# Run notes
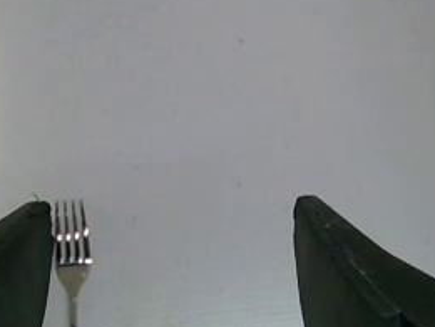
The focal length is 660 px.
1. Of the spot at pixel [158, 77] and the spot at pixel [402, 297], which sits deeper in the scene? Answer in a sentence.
Comparing the spot at pixel [402, 297] and the spot at pixel [158, 77], the more distant object is the spot at pixel [158, 77].
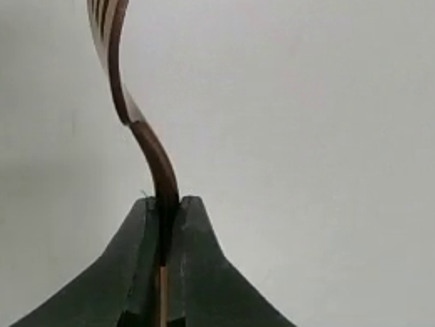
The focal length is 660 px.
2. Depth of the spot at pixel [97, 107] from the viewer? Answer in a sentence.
The spot at pixel [97, 107] lies at roughly 23 cm from the camera.
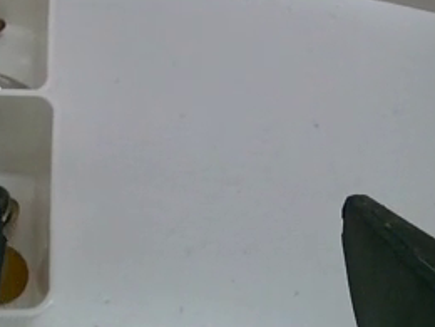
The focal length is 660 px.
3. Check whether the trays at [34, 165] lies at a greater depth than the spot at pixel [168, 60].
no
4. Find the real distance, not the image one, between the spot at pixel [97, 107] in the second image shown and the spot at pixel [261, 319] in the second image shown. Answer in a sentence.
Taking depth into account, the spot at pixel [97, 107] in the second image shown and the spot at pixel [261, 319] in the second image shown are 16 cm apart.
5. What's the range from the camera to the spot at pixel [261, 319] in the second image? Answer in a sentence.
The distance between the camera and the spot at pixel [261, 319] in the second image comes out to 8 cm.
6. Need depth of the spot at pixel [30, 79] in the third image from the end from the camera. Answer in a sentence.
From where the picture was taken, the spot at pixel [30, 79] in the third image from the end is about 58 cm away.
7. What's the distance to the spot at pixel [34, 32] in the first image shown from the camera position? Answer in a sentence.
The z-distance from the camera to the spot at pixel [34, 32] in the first image shown is 61 cm.
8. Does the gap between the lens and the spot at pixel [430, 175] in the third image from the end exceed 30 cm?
yes
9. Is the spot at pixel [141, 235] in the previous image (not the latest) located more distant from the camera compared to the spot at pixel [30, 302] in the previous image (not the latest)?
no
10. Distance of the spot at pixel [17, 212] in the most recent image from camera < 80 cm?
yes
